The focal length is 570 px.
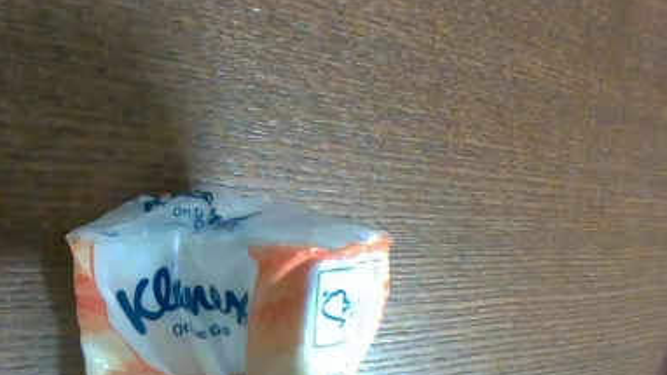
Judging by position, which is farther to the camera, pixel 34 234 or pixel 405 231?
pixel 405 231

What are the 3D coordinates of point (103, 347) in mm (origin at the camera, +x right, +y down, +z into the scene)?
(-38, 27, 91)

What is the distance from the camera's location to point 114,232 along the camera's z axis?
0.088 meters

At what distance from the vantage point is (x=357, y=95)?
13.2 cm

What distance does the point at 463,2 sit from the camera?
14.6 centimetres

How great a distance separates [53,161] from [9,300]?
27 mm

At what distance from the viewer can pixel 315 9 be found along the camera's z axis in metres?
0.121

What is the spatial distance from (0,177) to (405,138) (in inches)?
3.58

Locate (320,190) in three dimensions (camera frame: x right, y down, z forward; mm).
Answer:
(-3, 1, 131)

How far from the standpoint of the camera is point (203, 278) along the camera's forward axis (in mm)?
81

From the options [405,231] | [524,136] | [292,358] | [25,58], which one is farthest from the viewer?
[524,136]

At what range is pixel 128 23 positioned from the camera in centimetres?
10.0

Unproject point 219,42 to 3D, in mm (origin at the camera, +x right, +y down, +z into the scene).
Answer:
(-22, -28, 110)

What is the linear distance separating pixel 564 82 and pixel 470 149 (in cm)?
4.2

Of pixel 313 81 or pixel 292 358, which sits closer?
pixel 292 358

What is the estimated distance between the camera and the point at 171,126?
0.108 m

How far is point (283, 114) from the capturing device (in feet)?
0.400

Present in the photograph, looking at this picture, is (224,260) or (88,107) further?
(88,107)

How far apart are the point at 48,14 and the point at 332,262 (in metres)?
0.065

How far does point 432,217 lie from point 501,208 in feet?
0.093

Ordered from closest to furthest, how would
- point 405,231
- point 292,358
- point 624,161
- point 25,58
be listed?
point 292,358 → point 25,58 → point 405,231 → point 624,161

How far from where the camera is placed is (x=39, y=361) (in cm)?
10.1

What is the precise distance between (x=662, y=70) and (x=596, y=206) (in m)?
0.053
